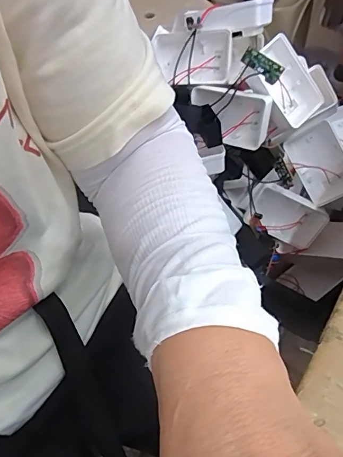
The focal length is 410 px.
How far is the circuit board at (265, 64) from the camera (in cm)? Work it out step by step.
Edge pixels: (243, 54), (279, 78)
Physical span ≈ 4.4 cm
Span in the image = √((279 − 243)² + (78 − 54)²) = 43 px
Distance = focal length × physical span ÷ span in the image = 410 × 4.4 ÷ 43 = 42.0 cm
